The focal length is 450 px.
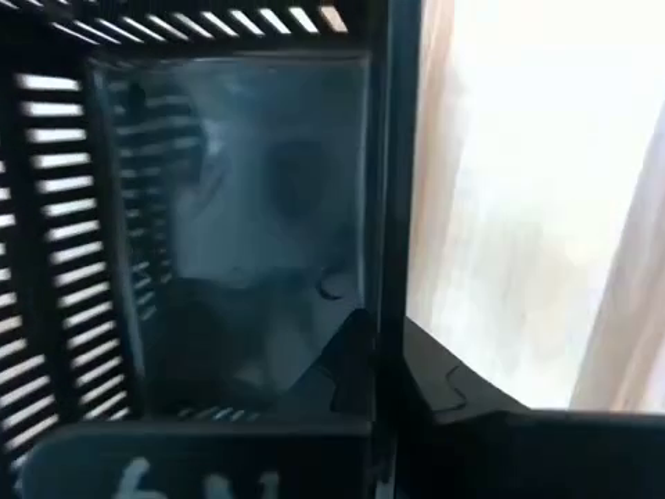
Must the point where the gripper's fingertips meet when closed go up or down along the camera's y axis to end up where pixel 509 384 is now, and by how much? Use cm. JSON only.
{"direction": "down", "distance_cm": 2.4}

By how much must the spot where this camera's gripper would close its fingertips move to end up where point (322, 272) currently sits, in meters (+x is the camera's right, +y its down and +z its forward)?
(-0.012, -0.011, 0.046)

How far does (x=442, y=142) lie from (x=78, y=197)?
120mm

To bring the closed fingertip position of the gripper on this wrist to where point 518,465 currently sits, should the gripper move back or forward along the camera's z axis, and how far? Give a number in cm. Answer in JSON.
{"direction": "back", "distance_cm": 7.0}

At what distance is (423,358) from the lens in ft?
0.253

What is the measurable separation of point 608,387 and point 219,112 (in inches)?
5.90

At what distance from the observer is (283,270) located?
0.516 ft

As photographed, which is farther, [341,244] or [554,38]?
[341,244]

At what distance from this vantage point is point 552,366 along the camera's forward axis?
0.141 m

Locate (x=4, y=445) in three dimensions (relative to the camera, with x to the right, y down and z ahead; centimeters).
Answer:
(-10.3, 6.2, 13.8)

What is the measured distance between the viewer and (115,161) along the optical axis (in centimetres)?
15.5

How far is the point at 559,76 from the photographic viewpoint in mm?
120

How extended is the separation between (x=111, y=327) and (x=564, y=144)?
0.535 feet

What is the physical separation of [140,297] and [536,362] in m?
0.140

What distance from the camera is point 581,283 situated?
5.23 inches

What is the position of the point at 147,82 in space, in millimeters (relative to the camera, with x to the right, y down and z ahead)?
(-61, -55, 146)

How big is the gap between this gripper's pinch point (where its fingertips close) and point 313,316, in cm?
5.3

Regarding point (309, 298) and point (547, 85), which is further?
point (309, 298)

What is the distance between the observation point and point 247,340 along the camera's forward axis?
16.6 centimetres

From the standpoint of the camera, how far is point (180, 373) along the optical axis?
0.570 feet

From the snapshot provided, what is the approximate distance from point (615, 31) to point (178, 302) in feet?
0.522

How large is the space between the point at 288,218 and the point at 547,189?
0.261ft

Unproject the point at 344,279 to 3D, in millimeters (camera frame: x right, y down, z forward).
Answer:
(4, 10, 154)

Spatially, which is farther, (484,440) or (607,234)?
(607,234)

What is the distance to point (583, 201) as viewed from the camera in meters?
0.127

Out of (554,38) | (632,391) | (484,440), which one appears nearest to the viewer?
(484,440)

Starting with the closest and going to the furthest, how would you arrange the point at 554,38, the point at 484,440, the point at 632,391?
the point at 484,440
the point at 554,38
the point at 632,391
